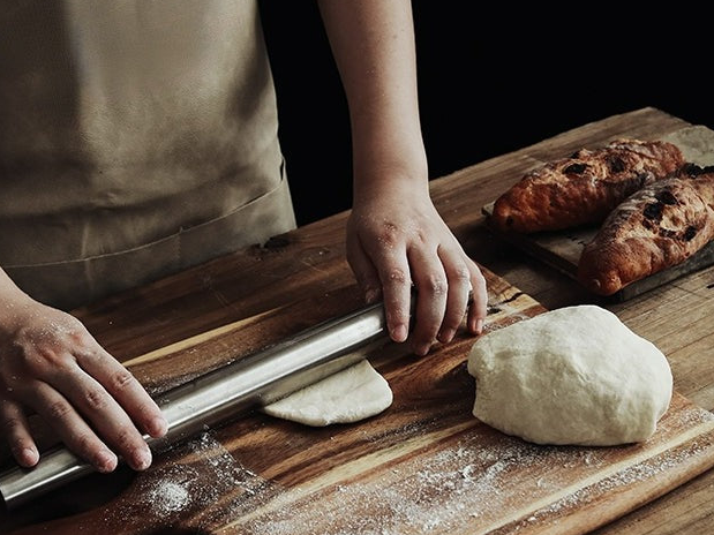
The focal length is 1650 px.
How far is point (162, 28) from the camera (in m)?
1.45
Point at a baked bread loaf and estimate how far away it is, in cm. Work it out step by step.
Position in the image: (583, 185)
Opposite edges: (490, 221), (679, 150)
Apparent size = √((679 - 490)² + (221 - 150)²) = 202 px
Real size ≈ 18.9 cm
Distance from the camera = focal length × real size / apparent size = 1650 × 18.9 / 202 = 154.4 cm
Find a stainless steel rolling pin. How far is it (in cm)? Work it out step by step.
Position in the image: (223, 393)
Opposite edges: (1, 494), (382, 321)
Apparent size = √((382 - 1)² + (494 - 321)²) = 418 px
Real size ≈ 33.4 cm
Distance from the camera = focal length × real size / apparent size = 1650 × 33.4 / 418 = 131.8 cm
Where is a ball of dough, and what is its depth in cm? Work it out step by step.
Position in the image: (571, 379)
Opposite edges: (470, 370), (670, 386)
Apparent size = √((670 - 470)² + (386 - 370)²) = 201 px
Real size ≈ 15.7 cm
Distance from the camera = focal length × real size / apparent size = 1650 × 15.7 / 201 = 128.9 cm
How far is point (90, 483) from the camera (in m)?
1.29
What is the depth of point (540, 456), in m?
1.27
